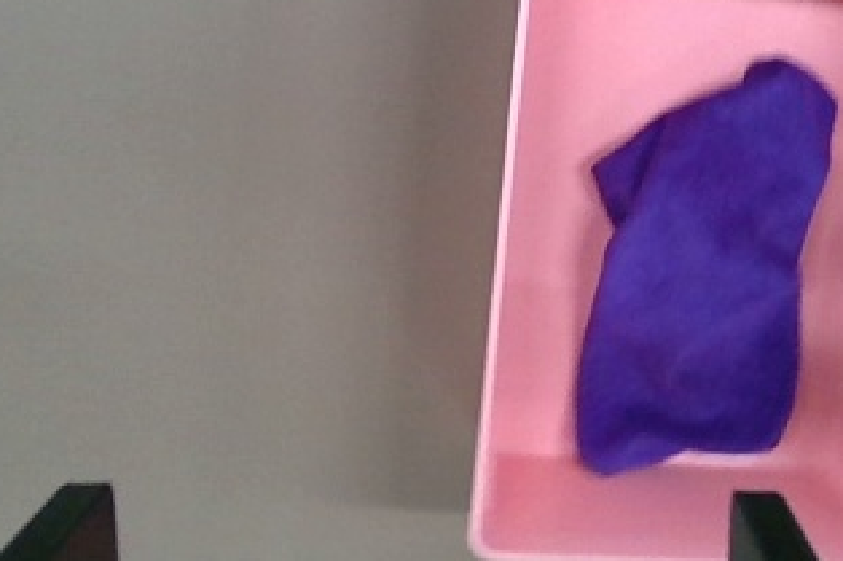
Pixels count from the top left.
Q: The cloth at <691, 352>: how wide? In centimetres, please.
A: 11.2 cm
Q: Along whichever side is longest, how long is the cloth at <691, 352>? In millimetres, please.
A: 215 mm
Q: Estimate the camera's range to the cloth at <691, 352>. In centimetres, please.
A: 60.3 cm
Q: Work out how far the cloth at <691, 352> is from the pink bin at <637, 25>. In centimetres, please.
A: 19.2 cm
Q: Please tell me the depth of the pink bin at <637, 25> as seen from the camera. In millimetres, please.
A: 590 mm
